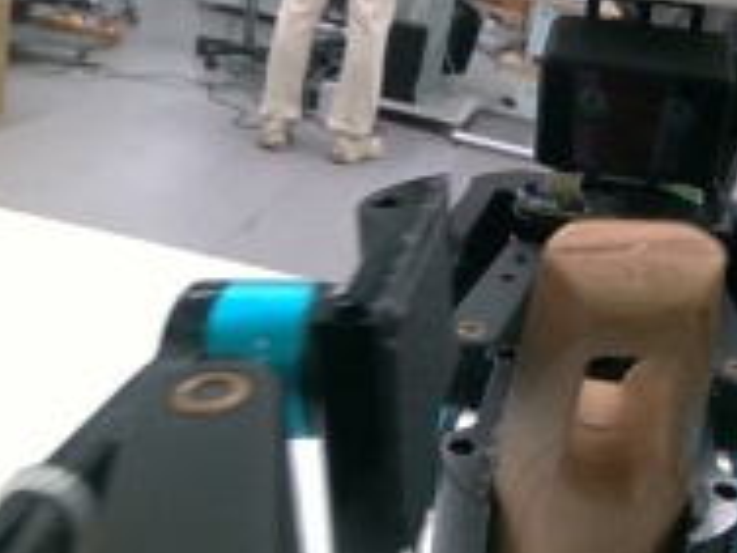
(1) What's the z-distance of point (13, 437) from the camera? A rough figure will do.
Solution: The depth is 43 centimetres.
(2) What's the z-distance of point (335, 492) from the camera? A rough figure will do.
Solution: The depth is 8 centimetres.
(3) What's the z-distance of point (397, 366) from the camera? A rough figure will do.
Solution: The depth is 8 centimetres.
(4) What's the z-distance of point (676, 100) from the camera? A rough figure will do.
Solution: The depth is 17 centimetres.
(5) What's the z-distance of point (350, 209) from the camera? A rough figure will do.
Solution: The depth is 253 centimetres.
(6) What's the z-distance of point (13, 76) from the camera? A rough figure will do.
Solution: The depth is 318 centimetres.
